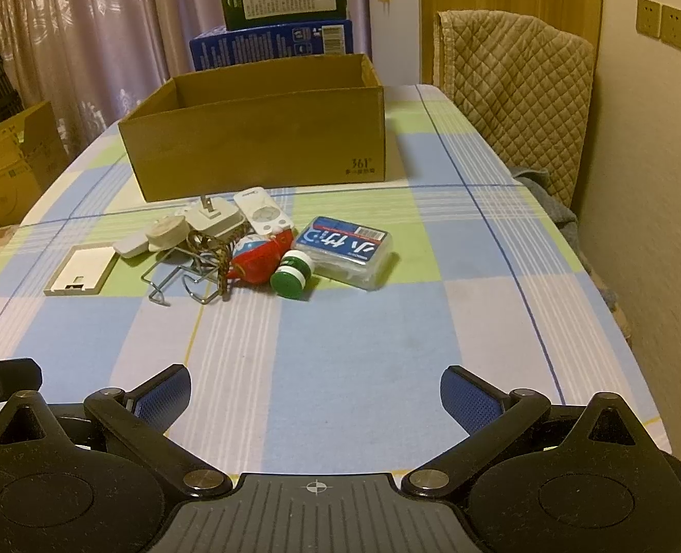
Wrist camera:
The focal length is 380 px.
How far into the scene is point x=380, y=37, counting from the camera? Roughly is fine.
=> 115 cm
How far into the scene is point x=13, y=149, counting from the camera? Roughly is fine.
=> 89 cm
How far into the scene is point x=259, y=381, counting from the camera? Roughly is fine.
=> 28 cm
